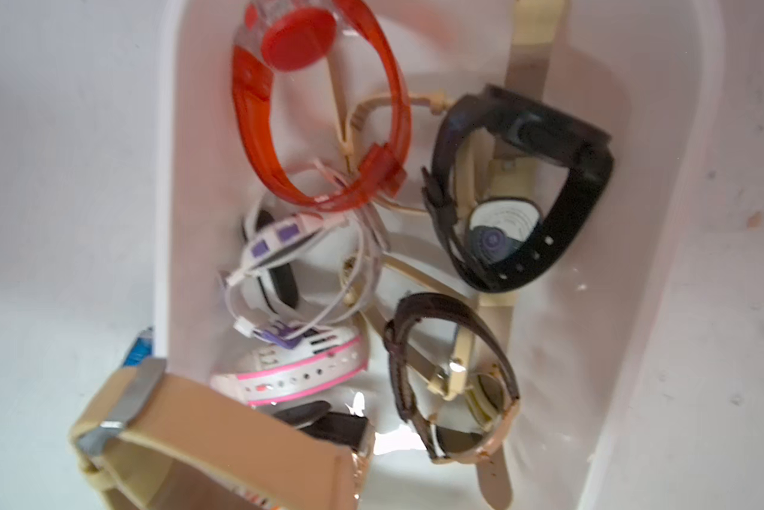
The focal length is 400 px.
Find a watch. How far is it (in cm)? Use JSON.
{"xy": [543, 132], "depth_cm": 13.1}
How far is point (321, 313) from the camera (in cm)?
17.3
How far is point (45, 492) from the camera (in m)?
0.258
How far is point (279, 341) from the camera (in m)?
0.169
